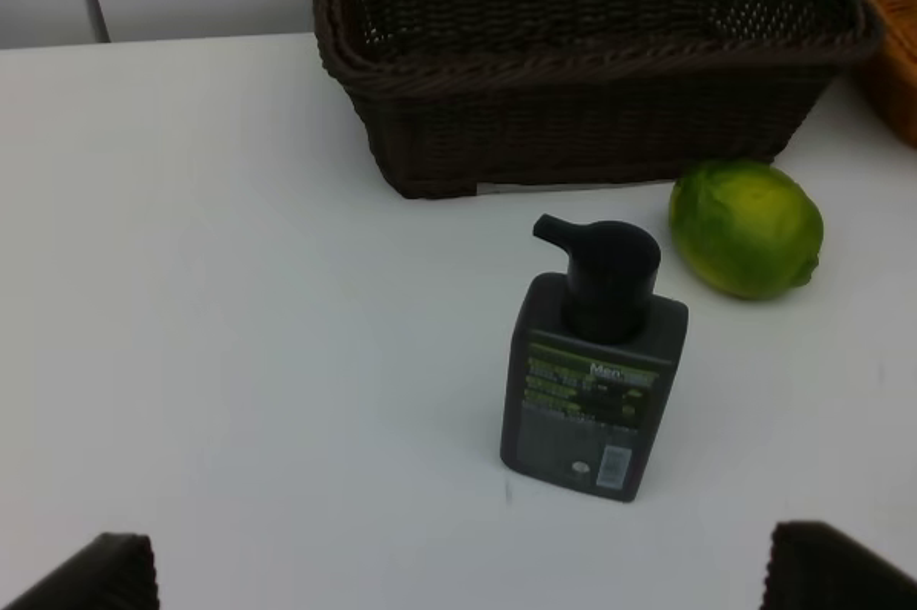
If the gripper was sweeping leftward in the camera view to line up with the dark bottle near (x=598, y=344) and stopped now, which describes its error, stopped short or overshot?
overshot
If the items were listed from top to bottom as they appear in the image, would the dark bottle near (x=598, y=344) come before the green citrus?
no
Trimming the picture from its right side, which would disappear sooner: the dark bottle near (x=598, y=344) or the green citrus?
the green citrus
